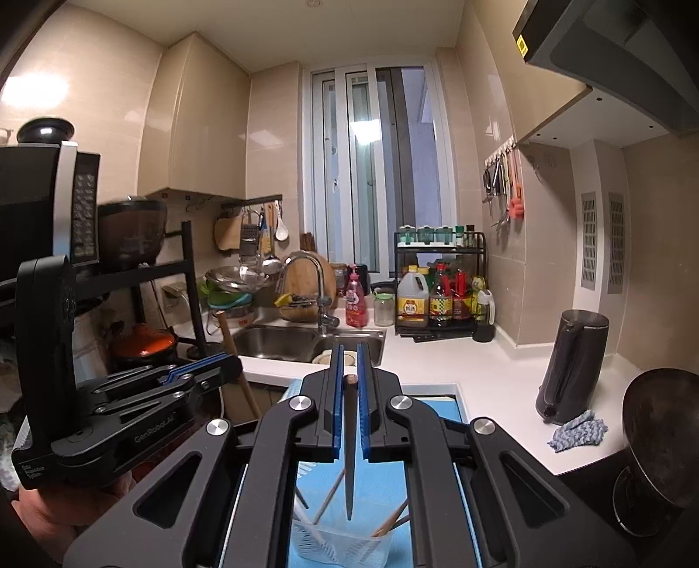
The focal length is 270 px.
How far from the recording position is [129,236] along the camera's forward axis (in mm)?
519

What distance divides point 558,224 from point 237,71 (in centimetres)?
165.2

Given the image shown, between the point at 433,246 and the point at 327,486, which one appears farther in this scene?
the point at 433,246

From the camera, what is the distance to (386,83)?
114.9 centimetres

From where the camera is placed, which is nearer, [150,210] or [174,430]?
[174,430]

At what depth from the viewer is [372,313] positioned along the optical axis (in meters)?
1.29

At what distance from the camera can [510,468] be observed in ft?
0.16

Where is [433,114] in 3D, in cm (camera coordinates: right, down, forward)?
(42.9, -88.0, 112.0)

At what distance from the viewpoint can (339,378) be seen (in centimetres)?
9.5

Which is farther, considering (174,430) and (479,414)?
(479,414)

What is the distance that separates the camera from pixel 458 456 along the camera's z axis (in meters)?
0.06

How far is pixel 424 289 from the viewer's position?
106.7cm

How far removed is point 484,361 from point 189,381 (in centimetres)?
86.6

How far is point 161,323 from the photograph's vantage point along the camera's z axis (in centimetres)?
90.3

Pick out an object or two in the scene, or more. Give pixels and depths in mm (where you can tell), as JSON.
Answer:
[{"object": "window", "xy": [376, 166]}, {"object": "dark chopstick", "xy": [350, 459]}, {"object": "white counter", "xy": [481, 372], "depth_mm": 718}]

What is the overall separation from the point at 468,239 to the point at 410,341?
49.8 centimetres

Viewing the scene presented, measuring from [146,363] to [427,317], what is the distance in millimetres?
1033

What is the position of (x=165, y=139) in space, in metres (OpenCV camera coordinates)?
(-0.701, -0.563, 0.731)
